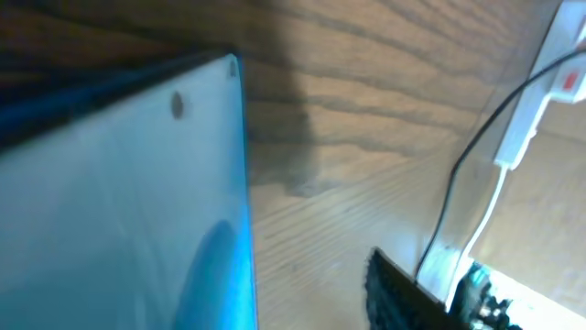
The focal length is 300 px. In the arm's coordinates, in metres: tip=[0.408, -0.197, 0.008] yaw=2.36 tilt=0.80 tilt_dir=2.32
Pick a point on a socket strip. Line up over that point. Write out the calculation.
Socket strip: at (560, 46)
Where the gripper would land: (256, 242)
Gap right in the image ≈ 0.427 m
Gap up in the image ≈ 0.041 m
Image right, in the arm's axes = (cos(yaw), sin(yaw)) = (cos(2.36), sin(2.36)) = (-0.710, 0.704)
Image up, in the arm's axes = (-sin(yaw), cos(yaw)) = (-0.704, -0.710)
Move = gap right · image right + gap up · image up = 0.427 · (-0.710, 0.704) + 0.041 · (-0.704, -0.710) = (-0.332, 0.271) m
New position = tip + move = (0.408, -0.197) + (-0.332, 0.271) = (0.076, 0.074) m
Distance to move = √((-0.332)² + 0.271²) = 0.429 m
Lined up before the move (within 0.02 m)? 0.429 ≥ 0.02, so no
